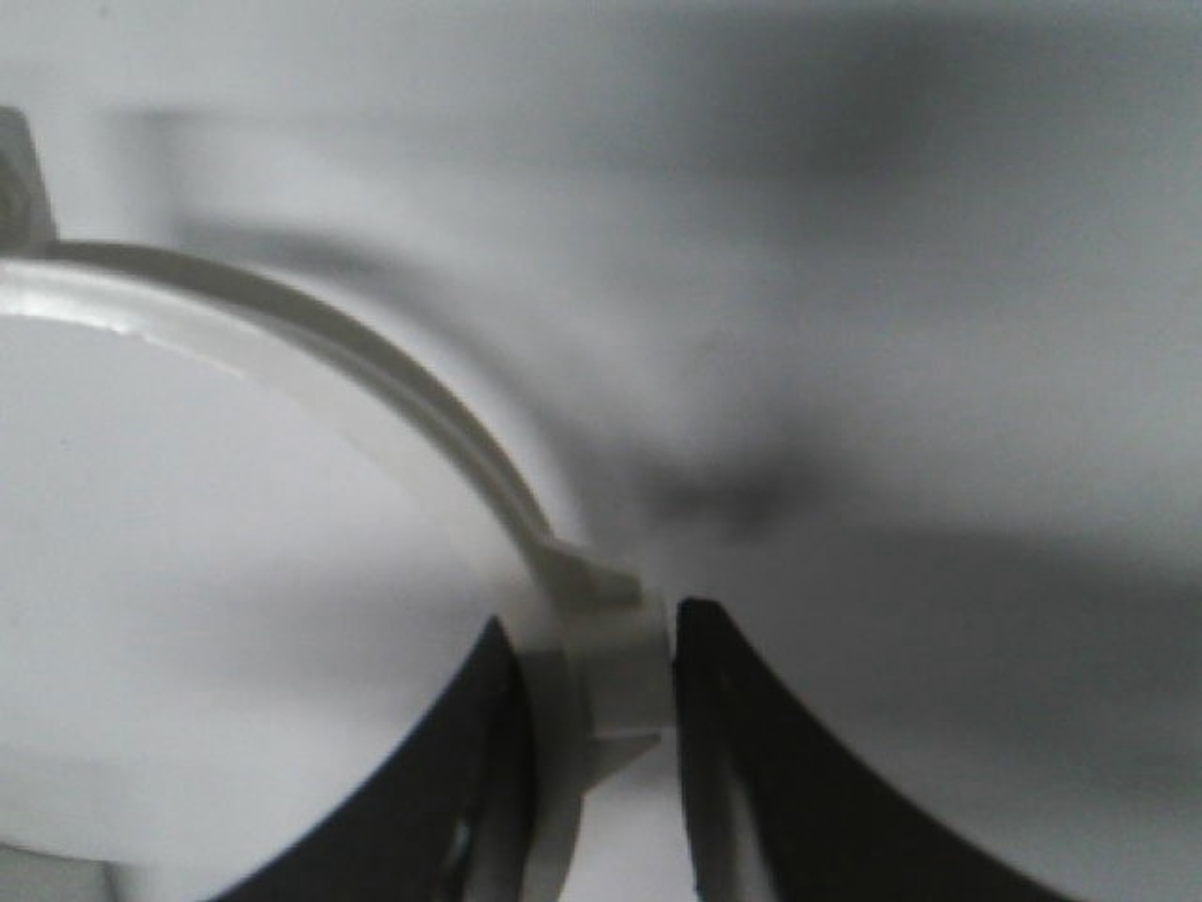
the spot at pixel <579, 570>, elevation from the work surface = 4.1 centimeters
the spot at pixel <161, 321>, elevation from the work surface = 4.4 centimeters
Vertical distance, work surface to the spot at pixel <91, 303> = 4.3 centimeters
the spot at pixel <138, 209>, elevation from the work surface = 0.0 centimeters
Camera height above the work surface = 13.0 centimeters
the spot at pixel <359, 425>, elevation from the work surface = 4.4 centimeters
